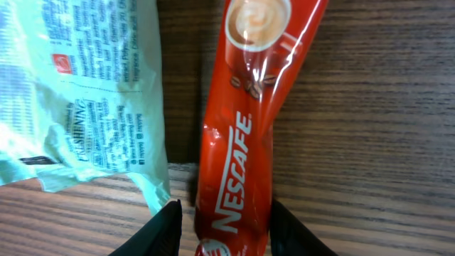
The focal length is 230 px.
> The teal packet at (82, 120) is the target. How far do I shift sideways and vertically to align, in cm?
Left: 4.1 centimeters / up: 4.5 centimeters
